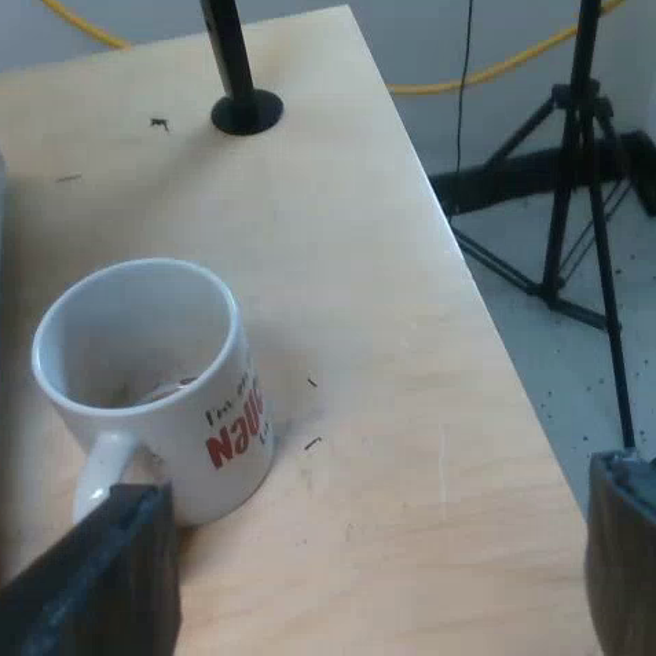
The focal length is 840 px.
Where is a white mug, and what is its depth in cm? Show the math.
Pixel: (145, 366)
Endpoints: (116, 266), (187, 523)
Size in pixels = √((187 − 116)² + (523 − 266)²) = 267 px
Physical size ≈ 11.7 cm
Depth = focal length × physical size / size in pixels = 840 × 11.7 / 267 = 36.8 cm
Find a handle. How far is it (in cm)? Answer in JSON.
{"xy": [113, 450], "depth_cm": 31.3}
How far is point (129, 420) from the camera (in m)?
0.311
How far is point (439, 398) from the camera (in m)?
0.417
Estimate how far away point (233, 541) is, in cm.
37.7
